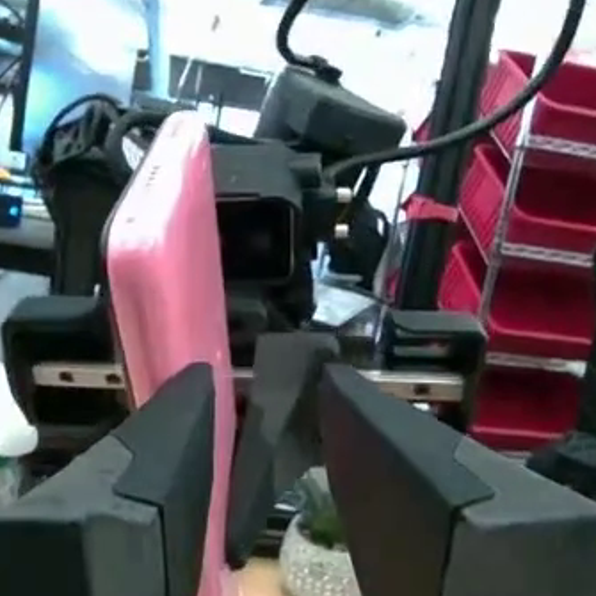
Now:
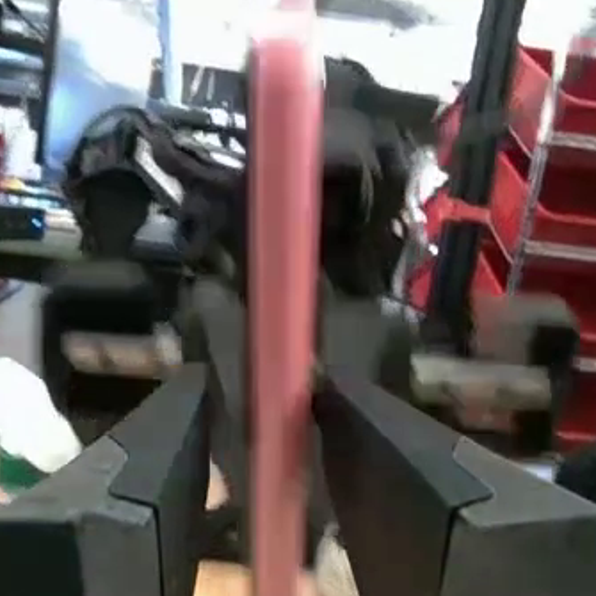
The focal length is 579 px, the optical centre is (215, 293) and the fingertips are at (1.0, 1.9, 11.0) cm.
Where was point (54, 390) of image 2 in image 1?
[17, 389]
